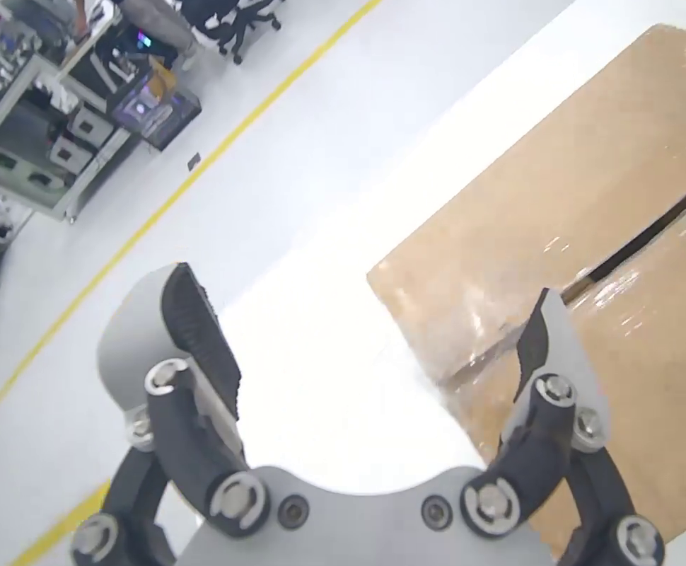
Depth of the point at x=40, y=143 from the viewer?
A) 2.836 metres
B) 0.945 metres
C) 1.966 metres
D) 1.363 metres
A
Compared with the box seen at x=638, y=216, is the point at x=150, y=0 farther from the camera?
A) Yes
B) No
A
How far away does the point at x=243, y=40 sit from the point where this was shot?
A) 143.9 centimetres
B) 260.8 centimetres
B
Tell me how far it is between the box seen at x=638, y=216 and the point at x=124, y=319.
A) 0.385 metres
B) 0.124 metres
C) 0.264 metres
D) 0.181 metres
C
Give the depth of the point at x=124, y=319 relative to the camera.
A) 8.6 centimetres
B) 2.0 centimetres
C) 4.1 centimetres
A
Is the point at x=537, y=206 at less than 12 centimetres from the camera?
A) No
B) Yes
A
